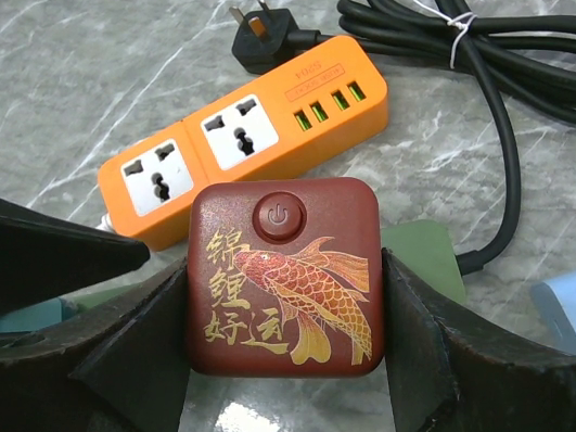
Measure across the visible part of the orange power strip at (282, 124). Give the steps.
Actual size ≈ 15.8 cm
Endpoints: (110, 218), (378, 72)
Apparent size = √((378 - 110)² + (218 - 72)²) = 305 px
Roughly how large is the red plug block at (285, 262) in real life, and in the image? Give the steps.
Actual size ≈ 5.4 cm
Endpoints: (285, 181), (285, 376)
Apparent size = 376 - 181 = 195 px
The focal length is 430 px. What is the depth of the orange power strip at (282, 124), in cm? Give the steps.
Distance from the camera = focal length · actual size / apparent size = 430 · 15.8 / 305 = 22.3 cm
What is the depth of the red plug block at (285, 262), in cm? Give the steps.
Distance from the camera = focal length · actual size / apparent size = 430 · 5.4 / 195 = 11.9 cm
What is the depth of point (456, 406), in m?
0.07
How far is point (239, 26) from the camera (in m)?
0.26
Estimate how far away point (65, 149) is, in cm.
27.6
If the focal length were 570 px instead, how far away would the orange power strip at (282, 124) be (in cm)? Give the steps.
Distance from the camera = focal length · actual size / apparent size = 570 · 15.8 / 305 = 29.5 cm
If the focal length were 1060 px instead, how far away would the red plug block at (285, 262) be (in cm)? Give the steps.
Distance from the camera = focal length · actual size / apparent size = 1060 · 5.4 / 195 = 29.4 cm
